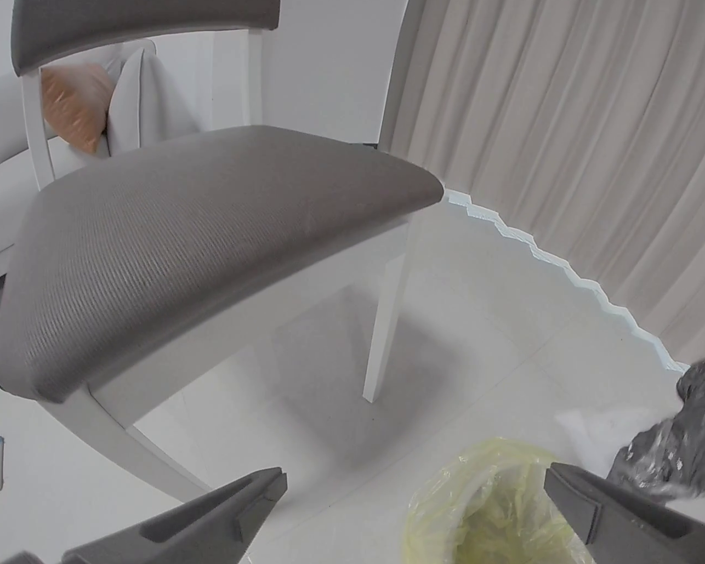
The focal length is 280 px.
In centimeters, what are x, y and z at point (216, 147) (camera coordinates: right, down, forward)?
(-15.6, -15.4, 30.5)

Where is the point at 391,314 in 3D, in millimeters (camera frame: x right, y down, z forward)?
(55, 47, 408)

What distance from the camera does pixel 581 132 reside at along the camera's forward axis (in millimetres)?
922

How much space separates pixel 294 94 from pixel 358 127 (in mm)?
512

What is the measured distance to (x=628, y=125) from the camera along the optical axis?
74.0cm

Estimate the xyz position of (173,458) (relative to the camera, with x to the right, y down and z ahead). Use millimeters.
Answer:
(-346, 303, 426)

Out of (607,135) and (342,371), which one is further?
(607,135)

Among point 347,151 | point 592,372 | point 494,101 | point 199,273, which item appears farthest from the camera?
point 494,101

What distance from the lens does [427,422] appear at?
1.694 feet

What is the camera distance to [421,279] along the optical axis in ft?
2.987

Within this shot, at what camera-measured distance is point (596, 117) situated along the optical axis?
2.730 ft

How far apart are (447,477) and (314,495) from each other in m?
0.277

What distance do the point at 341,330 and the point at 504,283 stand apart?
64.6cm

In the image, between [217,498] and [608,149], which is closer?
[217,498]

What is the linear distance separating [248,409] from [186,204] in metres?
0.457

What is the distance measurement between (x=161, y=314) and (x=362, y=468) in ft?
1.500

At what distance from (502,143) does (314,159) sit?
1358mm

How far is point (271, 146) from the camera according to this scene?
1.043 ft

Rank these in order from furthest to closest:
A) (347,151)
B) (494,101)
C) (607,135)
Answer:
(494,101) → (607,135) → (347,151)

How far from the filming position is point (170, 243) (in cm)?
15.0

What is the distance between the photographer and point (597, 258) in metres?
0.950

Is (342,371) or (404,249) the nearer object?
(404,249)

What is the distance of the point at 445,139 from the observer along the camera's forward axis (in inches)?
60.63
